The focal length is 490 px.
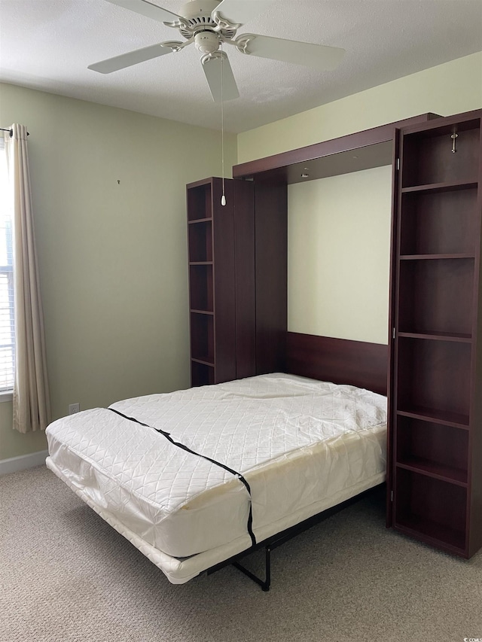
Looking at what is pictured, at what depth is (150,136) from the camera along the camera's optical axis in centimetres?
396

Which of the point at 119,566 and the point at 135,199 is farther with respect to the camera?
the point at 135,199

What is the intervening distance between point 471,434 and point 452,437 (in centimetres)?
24

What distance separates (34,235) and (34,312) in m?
0.52

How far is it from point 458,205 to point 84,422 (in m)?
2.31

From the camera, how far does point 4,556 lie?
2475 mm

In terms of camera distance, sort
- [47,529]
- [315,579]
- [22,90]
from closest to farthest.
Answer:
1. [315,579]
2. [47,529]
3. [22,90]

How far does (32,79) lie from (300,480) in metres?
2.97

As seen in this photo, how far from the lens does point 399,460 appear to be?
8.71 feet

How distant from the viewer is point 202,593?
7.16 ft

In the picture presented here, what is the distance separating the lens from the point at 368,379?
3.56 meters

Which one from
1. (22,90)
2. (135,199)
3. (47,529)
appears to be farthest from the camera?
(135,199)

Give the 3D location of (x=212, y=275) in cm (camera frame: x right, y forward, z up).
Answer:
(-23, 395, 36)

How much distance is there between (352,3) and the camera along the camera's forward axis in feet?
7.48

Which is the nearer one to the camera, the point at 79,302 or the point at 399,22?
the point at 399,22

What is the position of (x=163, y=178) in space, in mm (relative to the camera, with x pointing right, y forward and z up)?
(-647, 4074, 1181)

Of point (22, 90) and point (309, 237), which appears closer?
point (22, 90)

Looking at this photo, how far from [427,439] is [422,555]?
57 centimetres

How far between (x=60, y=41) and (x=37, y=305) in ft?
5.30

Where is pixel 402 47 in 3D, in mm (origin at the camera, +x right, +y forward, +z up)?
(898, 2730, 1524)

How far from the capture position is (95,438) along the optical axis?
258 centimetres

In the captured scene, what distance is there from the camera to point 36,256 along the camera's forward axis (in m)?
3.33

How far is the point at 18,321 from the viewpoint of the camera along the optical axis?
3.27 m
